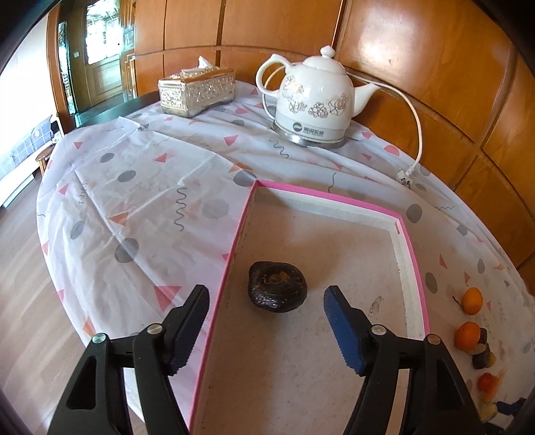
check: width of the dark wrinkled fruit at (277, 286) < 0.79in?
No
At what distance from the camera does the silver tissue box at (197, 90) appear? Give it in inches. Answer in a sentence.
The z-distance from the camera to the silver tissue box at (197, 90) is 14.0in.
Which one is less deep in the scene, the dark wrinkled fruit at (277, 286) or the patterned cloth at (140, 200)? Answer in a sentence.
Comparing the dark wrinkled fruit at (277, 286) with the patterned cloth at (140, 200), the nearer to the camera is the dark wrinkled fruit.
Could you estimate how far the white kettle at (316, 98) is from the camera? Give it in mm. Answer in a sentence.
The white kettle at (316, 98) lies at roughly 280mm from the camera.
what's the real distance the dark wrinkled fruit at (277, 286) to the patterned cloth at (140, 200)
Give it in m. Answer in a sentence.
Measured point to point, the dark wrinkled fruit at (277, 286) and the patterned cloth at (140, 200) are 0.198m apart.
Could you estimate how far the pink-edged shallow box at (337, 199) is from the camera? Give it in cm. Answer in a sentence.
From the lens, the pink-edged shallow box at (337, 199) is about 22.4cm away.
